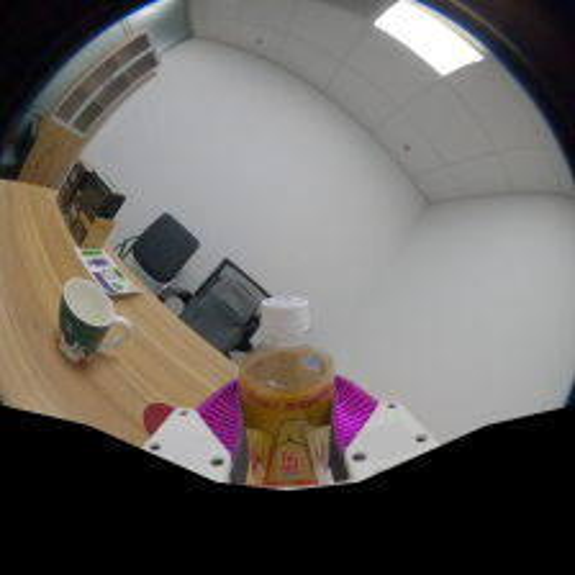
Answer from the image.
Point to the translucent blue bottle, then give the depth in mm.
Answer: not found
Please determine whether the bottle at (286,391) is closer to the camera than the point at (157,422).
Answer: yes
